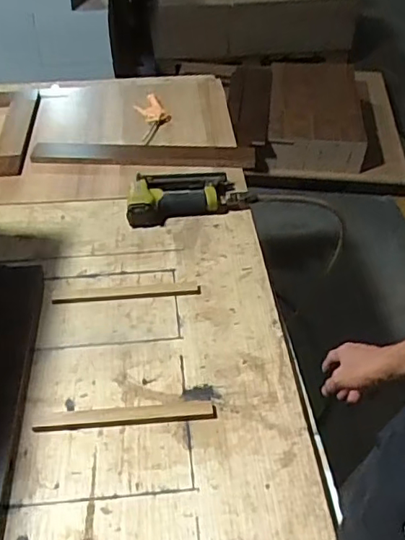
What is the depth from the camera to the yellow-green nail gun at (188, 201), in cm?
112.0
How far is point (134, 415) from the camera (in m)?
0.72
